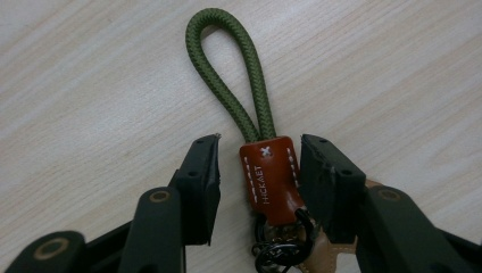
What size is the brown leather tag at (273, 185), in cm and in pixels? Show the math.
True size: about 3.6 cm
Edges: (264, 141), (282, 224)
Apparent size = sqrt((282 - 264)^2 + (224 - 141)^2) = 85 px
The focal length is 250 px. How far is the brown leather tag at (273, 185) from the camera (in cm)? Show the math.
Distance = focal length * true size / apparent size = 250 * 3.6 / 85 = 10.6 cm
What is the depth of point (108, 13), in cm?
11.8
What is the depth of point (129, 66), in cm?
11.9
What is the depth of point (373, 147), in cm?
12.2
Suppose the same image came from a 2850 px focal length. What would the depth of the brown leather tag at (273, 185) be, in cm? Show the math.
Distance = focal length * true size / apparent size = 2850 * 3.6 / 85 = 120.7 cm
